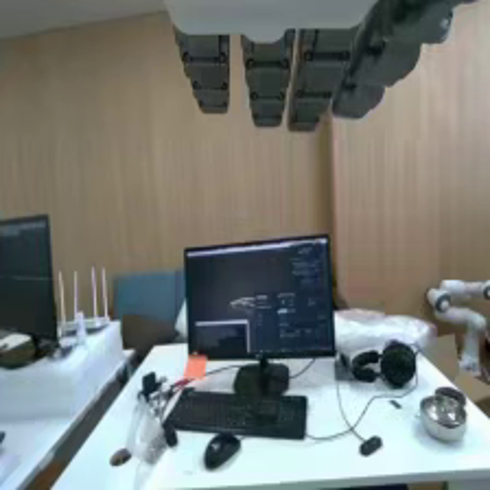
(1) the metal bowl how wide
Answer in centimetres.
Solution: around 11 cm
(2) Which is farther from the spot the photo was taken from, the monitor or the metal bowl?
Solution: the monitor
